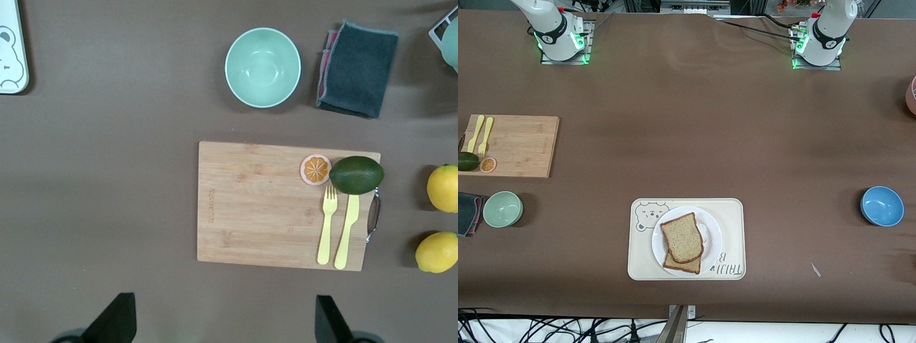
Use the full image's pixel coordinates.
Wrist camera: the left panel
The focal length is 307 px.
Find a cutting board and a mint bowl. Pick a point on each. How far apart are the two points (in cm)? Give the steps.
Cutting board: at (282, 204), depth ≈ 57.5 cm
Mint bowl: at (262, 67), depth ≈ 51.7 cm
Difference in the image plane ≈ 23.8 cm
Depth difference = 57.5 − 51.7 = 5.8 cm
Total distance = √(difference in the image plane² + depth difference²) = √(23.8² + 5.8²) = 24.5 cm
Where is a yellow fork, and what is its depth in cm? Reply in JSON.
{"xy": [328, 225], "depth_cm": 57.9}
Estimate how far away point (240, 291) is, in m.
0.639
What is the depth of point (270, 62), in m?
0.512
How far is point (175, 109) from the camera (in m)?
0.553
